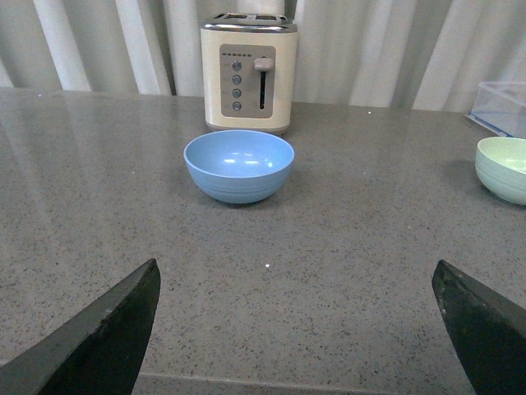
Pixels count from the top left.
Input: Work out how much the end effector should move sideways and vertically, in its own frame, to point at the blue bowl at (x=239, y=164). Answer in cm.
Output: Left: 4.1 cm, down: 11.6 cm.
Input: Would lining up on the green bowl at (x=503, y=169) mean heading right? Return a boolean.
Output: True
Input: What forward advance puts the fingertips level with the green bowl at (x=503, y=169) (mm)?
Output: About 295 mm.
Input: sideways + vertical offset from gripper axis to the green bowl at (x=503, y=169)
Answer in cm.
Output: Right: 29.3 cm, down: 9.8 cm.
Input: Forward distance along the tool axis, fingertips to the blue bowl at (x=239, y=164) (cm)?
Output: About 34.9 cm.
